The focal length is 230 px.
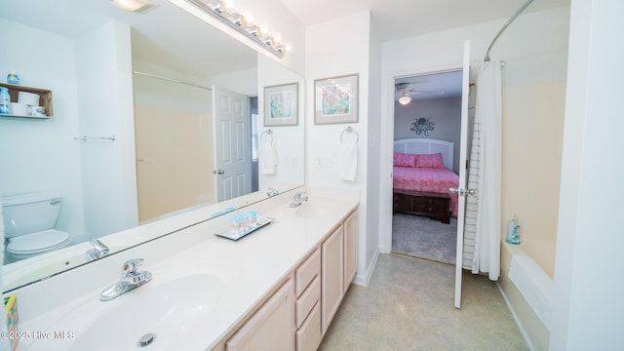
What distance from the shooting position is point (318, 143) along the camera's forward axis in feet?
7.37

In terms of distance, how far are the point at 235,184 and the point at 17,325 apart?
3.36ft

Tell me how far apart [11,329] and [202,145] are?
2.97ft

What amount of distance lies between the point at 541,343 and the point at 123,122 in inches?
96.8

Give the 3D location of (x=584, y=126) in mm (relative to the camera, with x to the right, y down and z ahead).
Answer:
(938, -169, 788)

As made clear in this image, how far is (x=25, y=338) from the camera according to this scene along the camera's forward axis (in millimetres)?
592

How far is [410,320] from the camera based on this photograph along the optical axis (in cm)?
171

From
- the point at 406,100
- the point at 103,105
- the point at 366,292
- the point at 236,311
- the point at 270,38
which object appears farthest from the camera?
the point at 406,100

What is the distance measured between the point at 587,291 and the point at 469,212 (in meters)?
1.41

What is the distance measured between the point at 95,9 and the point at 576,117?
69.8 inches

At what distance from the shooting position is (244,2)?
1.50 metres

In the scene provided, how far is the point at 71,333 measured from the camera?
0.62 m

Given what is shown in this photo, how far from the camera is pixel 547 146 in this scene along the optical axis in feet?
6.81

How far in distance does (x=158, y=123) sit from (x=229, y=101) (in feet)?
1.71

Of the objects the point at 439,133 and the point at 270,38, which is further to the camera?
the point at 439,133

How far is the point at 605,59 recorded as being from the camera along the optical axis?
0.76m

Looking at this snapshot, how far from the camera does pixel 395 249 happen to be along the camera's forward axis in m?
2.86

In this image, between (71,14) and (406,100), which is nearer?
(71,14)

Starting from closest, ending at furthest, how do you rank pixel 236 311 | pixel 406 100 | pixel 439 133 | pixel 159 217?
pixel 236 311 < pixel 159 217 < pixel 406 100 < pixel 439 133

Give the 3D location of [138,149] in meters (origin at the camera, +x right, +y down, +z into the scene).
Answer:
(-0.73, -0.11, 0.97)

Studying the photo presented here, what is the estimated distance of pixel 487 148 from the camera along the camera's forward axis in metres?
2.04

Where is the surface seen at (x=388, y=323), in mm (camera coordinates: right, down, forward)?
(562, 1084, 1682)
